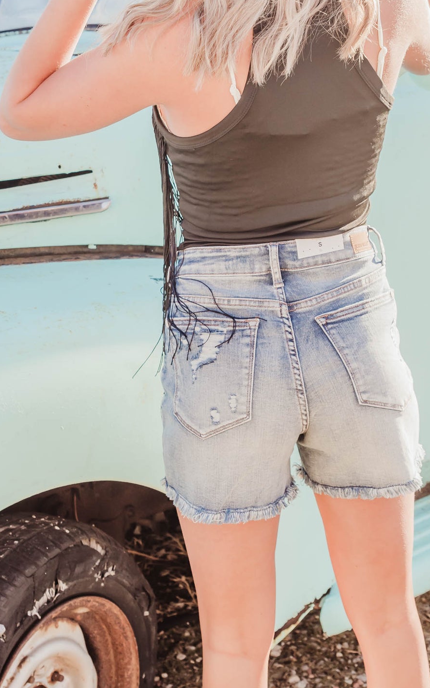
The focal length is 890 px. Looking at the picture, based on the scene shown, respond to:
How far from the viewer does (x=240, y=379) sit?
126cm

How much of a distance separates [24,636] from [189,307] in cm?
78

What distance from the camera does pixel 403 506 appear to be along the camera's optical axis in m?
1.42

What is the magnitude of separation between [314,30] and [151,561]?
6.27ft

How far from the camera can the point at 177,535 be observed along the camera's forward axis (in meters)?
2.53

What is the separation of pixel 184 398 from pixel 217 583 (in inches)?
12.2

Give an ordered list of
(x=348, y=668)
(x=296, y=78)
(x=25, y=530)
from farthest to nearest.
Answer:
(x=348, y=668) → (x=25, y=530) → (x=296, y=78)

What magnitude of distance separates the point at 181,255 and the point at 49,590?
735 millimetres

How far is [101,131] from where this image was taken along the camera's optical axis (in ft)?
6.25

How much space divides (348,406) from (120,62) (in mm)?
572

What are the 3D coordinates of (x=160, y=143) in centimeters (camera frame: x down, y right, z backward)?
(-30, -8, -137)

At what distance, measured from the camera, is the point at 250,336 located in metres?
1.27

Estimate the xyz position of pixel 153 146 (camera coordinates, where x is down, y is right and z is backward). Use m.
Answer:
(-0.42, -0.13, -1.92)

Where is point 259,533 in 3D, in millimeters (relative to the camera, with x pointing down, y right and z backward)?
(293, 69, -1356)

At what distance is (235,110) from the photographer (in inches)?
45.9

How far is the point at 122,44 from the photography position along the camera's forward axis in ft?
3.83

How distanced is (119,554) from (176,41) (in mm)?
1100

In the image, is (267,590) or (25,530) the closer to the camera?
(267,590)

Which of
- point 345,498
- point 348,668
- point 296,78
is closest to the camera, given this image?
point 296,78

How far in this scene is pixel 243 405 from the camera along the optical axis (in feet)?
4.14

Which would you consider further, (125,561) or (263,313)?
(125,561)

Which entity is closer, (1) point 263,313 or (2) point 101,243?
(1) point 263,313

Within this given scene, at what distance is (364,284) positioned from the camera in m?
1.34
